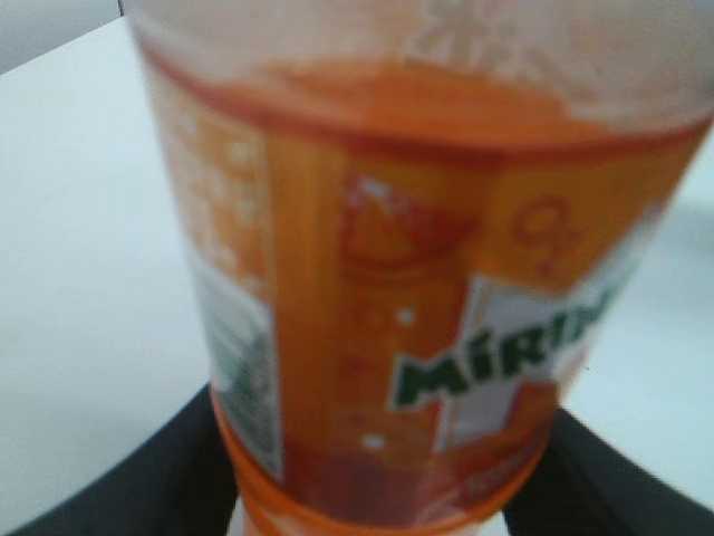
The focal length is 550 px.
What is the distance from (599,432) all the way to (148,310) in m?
0.18

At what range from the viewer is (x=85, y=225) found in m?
0.28

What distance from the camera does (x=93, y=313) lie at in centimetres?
23.3

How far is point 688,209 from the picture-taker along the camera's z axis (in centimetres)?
32.4

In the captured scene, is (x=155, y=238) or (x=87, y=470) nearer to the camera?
(x=87, y=470)

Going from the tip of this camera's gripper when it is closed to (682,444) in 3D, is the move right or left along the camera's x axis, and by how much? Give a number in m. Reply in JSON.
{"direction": "right", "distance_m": 0.116}

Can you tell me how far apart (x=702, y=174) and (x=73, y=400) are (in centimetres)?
37.4

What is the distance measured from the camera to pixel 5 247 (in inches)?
10.21

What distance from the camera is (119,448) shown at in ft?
0.61

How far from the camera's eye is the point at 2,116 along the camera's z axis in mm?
356

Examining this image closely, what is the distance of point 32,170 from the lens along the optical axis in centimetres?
31.2

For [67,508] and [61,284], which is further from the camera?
[61,284]

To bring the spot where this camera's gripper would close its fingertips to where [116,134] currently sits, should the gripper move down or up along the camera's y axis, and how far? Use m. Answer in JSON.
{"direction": "up", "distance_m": 0.109}

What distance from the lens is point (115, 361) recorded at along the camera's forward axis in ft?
0.70

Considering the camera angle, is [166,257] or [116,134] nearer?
[166,257]

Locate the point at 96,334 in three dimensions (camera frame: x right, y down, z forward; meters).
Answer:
(-0.105, 0.034, 0.224)

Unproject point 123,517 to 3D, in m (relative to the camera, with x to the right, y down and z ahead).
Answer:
(-0.029, 0.034, 0.069)

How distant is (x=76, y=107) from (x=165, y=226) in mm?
155

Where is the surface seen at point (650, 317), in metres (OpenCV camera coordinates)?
(0.134, 0.031, 0.252)

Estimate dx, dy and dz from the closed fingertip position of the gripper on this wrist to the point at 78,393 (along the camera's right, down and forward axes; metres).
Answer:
(-0.104, 0.017, 0.082)

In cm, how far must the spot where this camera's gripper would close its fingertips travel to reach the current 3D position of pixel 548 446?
4.2

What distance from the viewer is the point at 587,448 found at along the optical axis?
8.6cm

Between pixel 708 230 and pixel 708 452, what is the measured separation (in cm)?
15.4

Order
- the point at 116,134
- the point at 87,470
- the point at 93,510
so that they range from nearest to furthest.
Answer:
the point at 93,510 < the point at 87,470 < the point at 116,134

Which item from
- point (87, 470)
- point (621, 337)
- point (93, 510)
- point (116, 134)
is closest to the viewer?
point (93, 510)

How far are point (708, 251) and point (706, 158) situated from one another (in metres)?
0.11

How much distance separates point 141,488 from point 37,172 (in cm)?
28.8
